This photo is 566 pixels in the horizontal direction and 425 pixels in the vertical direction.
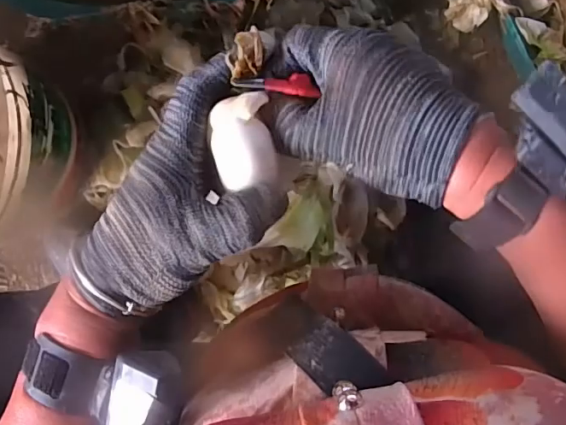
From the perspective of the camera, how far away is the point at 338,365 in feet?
0.837

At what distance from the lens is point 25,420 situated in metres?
0.249

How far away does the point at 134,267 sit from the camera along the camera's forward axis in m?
0.253

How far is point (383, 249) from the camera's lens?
617 mm

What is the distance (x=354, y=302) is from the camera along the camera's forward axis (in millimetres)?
322

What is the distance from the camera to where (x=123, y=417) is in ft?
0.805

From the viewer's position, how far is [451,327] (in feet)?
1.084

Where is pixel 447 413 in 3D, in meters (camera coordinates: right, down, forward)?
(0.069, 0.079, 0.196)

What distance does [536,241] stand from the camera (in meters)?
0.242

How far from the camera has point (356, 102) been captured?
252 mm

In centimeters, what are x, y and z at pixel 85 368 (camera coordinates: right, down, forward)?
(-10.6, 8.2, 25.9)
